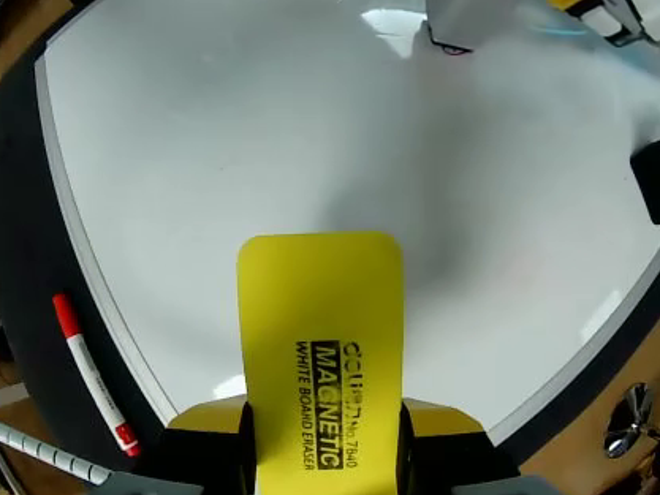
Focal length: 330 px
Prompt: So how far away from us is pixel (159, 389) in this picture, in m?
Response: 0.200 m

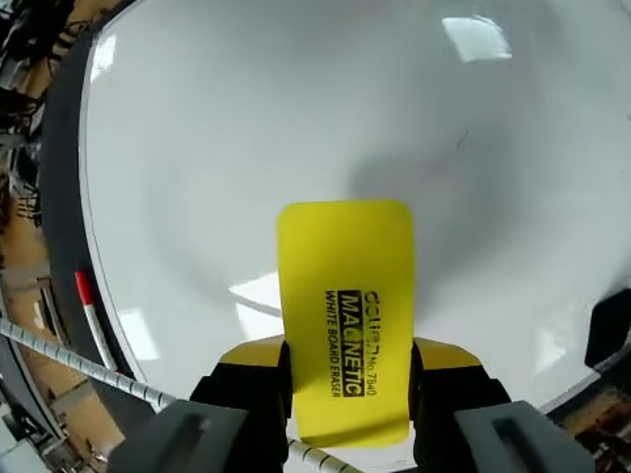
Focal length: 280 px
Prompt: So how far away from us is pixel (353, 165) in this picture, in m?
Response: 0.174 m

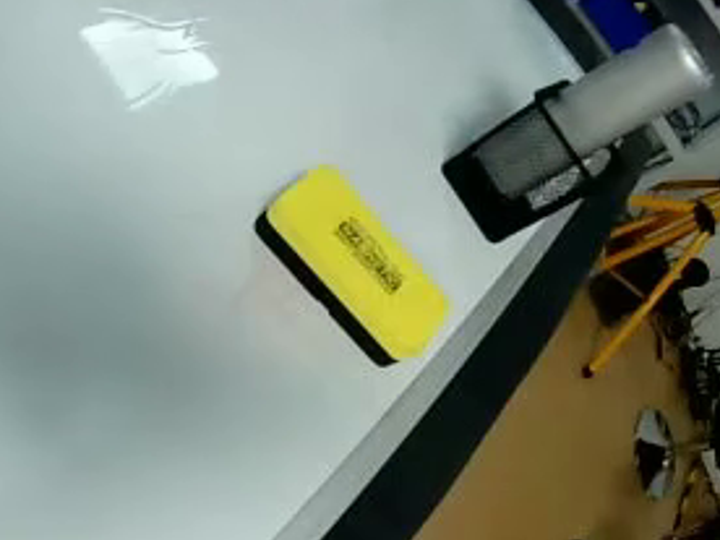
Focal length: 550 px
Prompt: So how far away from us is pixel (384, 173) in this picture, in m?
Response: 0.363 m

